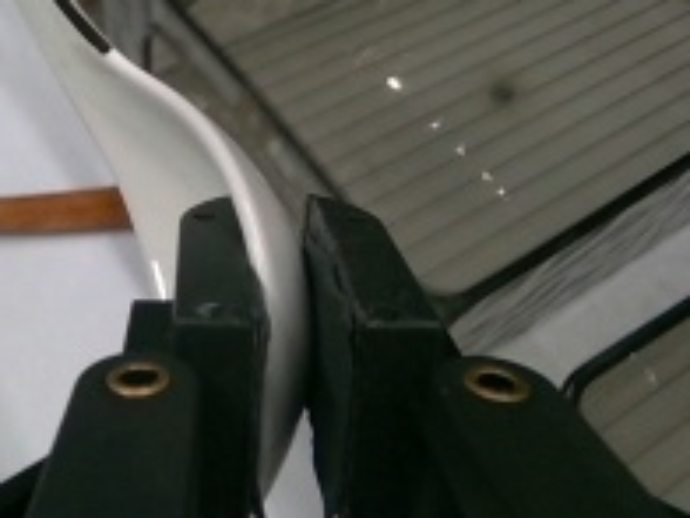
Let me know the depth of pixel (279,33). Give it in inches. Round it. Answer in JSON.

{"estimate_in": 12}

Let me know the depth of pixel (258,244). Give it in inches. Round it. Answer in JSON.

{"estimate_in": 4}

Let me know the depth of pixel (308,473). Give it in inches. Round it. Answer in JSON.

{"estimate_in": 8}

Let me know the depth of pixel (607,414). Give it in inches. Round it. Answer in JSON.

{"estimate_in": 9}

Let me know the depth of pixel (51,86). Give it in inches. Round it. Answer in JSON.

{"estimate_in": 10}

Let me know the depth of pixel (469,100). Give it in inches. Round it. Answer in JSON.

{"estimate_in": 12}

